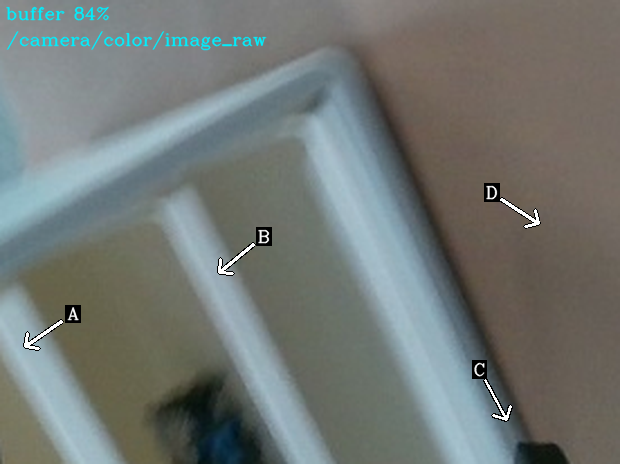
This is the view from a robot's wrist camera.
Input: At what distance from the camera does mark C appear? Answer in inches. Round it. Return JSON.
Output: {"estimate_in": 15}
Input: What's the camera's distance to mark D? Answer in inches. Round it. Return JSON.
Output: {"estimate_in": 12}
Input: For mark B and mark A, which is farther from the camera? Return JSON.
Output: {"estimate": "mark B"}
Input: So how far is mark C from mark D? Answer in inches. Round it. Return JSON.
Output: {"estimate_in": 4}
